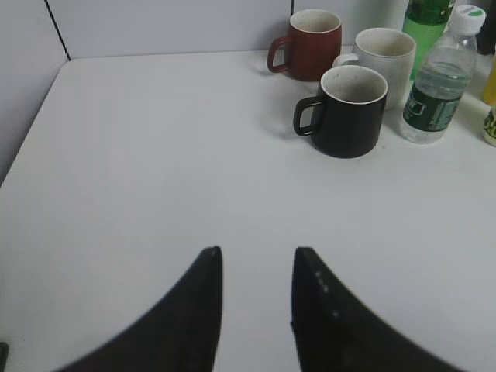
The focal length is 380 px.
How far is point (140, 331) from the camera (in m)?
0.073
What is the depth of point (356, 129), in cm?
46.1
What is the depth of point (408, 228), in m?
0.414
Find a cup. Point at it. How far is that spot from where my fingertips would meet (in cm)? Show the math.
Where the fingertips would meet: at (256, 285), depth: about 12.0 cm
Cup: at (312, 42), depth: about 57.0 cm
Ahead = object depth - fingertip depth = 57.0 - 12.0 = 45.0 cm
Right of the fingertips: about 9.4 cm
Down from the fingertips: about -23.0 cm
Distance = sqrt(ahead^2 + right^2 + down^2) = sqrt(45.0^2 + 9.4^2 + (-23.0)^2) = 51.4 cm
